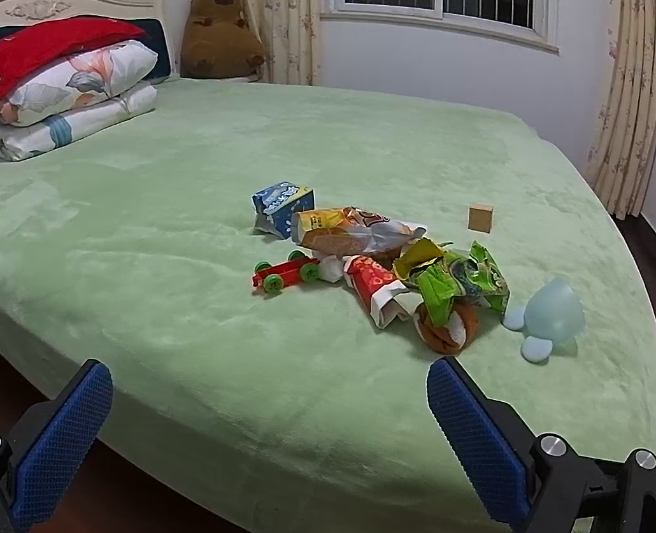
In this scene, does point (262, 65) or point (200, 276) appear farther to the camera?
point (262, 65)

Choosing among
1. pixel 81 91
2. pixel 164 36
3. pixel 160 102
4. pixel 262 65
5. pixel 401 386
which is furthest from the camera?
pixel 262 65

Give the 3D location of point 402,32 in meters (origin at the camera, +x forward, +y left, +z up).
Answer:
(2.083, -0.505, 1.421)

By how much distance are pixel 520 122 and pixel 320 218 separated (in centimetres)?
139.8

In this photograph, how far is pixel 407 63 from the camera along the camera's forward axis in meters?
2.162

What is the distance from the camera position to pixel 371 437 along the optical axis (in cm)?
27.2

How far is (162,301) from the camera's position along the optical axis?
378 millimetres

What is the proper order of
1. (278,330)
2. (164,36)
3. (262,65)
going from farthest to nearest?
(262,65)
(164,36)
(278,330)

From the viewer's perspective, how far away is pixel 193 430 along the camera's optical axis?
0.314m

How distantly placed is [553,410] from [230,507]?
1.148 feet

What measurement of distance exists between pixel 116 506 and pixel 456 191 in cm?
88.5

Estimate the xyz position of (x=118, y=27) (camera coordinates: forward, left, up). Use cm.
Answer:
(109.3, 73.8, 89.1)

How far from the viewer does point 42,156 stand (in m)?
0.887

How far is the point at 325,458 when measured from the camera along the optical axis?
0.277m

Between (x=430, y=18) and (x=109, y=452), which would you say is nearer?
(x=109, y=452)

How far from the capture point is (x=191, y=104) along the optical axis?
1.398 metres

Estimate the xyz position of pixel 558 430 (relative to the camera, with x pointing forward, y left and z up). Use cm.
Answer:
(25.8, -19.1, -13.1)

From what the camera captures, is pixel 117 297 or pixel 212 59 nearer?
pixel 117 297

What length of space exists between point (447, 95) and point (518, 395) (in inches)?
89.91

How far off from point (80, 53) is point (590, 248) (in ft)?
4.766

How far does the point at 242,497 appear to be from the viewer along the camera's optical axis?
1.147 feet

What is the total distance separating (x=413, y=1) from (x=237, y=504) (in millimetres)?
2752

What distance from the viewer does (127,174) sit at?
71.8cm
